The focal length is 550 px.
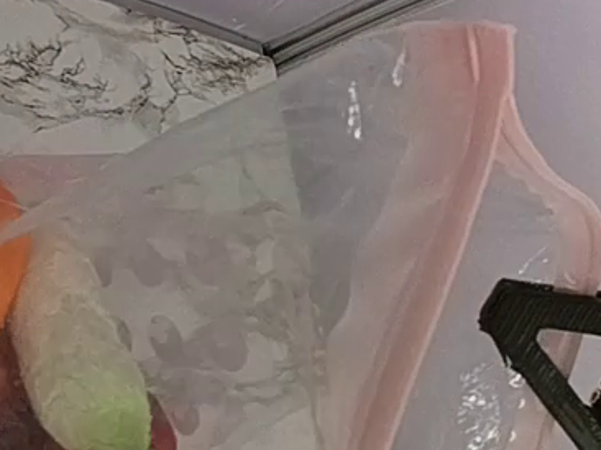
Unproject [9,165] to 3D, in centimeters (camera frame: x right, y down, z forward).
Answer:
(-21.8, -4.8, 37.6)

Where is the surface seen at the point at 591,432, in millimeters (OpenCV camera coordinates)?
(88, 62, 143)

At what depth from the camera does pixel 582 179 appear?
20.66 inches

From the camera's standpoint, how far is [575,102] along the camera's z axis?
53.0 cm

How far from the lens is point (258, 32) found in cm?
68.5

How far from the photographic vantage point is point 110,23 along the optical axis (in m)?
0.497

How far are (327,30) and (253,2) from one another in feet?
0.371

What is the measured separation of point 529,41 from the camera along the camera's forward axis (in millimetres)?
560

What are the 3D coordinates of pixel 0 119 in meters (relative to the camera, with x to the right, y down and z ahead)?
(-0.232, -0.085, 0.385)

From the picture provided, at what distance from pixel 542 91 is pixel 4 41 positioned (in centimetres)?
52.7

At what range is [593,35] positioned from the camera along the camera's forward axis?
518mm

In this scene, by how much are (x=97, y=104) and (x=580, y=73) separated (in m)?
0.484

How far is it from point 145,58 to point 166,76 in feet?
0.099

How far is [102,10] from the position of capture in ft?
1.608

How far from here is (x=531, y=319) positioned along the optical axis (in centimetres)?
15.2

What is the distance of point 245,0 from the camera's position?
60.8cm
